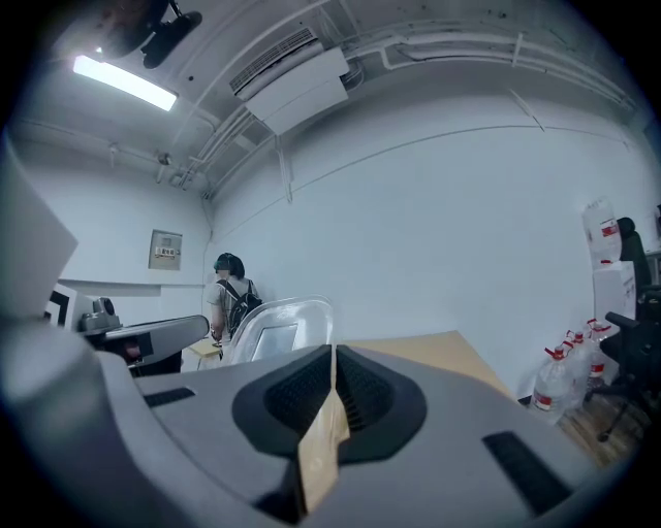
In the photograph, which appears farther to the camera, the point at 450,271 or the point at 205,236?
the point at 205,236

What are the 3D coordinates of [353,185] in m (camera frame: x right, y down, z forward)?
(0.167, -0.660, 1.166)

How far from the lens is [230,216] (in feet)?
6.293

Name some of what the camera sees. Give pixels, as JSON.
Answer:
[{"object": "clear container", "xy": [280, 324]}]

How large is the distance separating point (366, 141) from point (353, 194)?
21.51 inches

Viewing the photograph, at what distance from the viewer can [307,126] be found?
58.40 inches

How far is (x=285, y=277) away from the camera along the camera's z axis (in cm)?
139.6

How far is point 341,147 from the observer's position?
4.092 feet

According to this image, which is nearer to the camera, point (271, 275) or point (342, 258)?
point (342, 258)

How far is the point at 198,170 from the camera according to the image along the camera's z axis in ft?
5.345

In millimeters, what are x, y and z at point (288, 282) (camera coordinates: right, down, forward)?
(-400, 136, 1376)

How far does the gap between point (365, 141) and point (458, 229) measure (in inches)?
41.65

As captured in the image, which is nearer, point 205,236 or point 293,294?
point 293,294

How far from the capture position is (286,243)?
4.644 ft

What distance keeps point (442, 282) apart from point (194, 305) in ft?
9.192

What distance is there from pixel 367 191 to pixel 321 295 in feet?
2.907

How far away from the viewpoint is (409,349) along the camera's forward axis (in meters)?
0.731

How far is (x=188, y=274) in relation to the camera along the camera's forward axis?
5.702 feet
